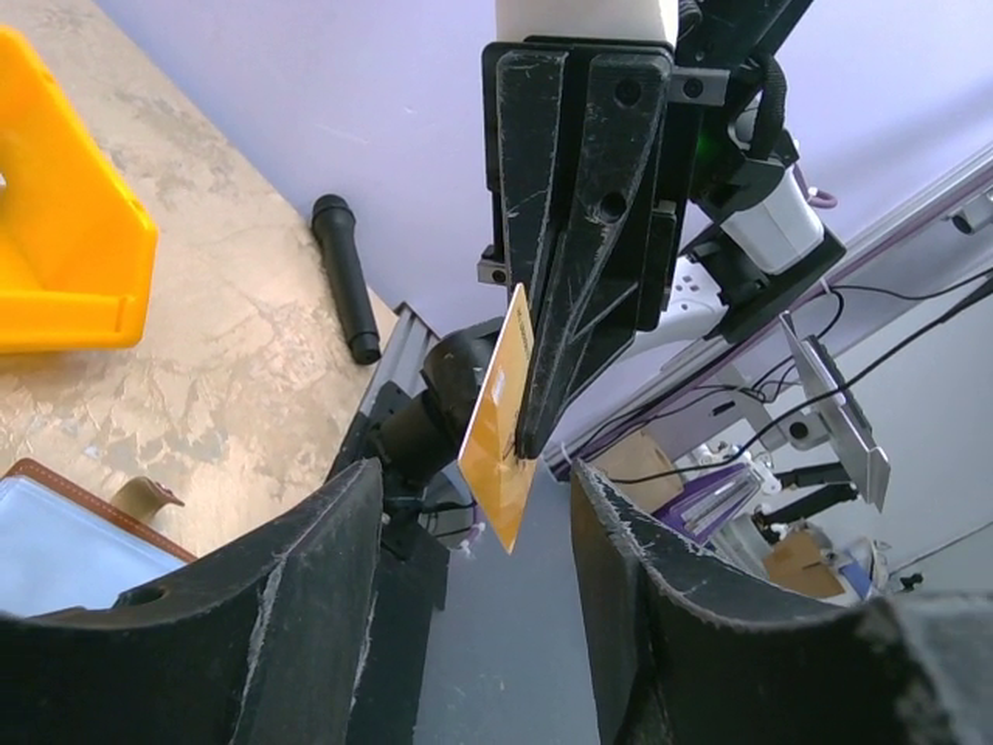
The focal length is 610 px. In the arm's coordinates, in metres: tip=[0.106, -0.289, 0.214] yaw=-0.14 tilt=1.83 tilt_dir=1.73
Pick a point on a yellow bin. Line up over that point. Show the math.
Yellow bin: pixel (78, 236)
Where the gripper would land: (473, 477)
Offset right in the picture ≈ -0.159 m
Offset up in the picture ≈ 0.208 m
Picture right, in the arm's axes = (cos(yaw), sin(yaw)) = (cos(-0.14), sin(-0.14)) = (0.990, -0.140)
Picture up, in the arm's axes = (-sin(yaw), cos(yaw)) = (0.140, 0.990)
Move = offset right × picture right + offset up × picture up = -0.159 × (0.990, -0.140) + 0.208 × (0.140, 0.990) = (-0.128, 0.228) m
Target = tip + move = (0.106, -0.289) + (-0.128, 0.228) = (-0.022, -0.061) m
Distance to move = √((-0.128)² + 0.228²) = 0.261 m
Lined up already (within 0.02 m)? 0.261 ≥ 0.02, so no
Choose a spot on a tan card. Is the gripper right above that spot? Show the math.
Tan card: pixel (498, 477)
Where the gripper would land: (473, 477)
Offset right in the picture ≈ 0.013 m
Offset up in the picture ≈ 0.017 m
Picture right, in the arm's axes = (cos(yaw), sin(yaw)) = (cos(-0.14), sin(-0.14)) = (0.990, -0.140)
Picture up, in the arm's axes = (-sin(yaw), cos(yaw)) = (0.140, 0.990)
Move = offset right × picture right + offset up × picture up = 0.013 × (0.990, -0.140) + 0.017 × (0.140, 0.990) = (0.015, 0.015) m
Target = tip + move = (0.106, -0.289) + (0.015, 0.015) = (0.121, -0.274) m
Distance to move = √(0.015² + 0.015²) = 0.021 m
Lined up (within 0.02 m)? 0.021 ≥ 0.02, so no
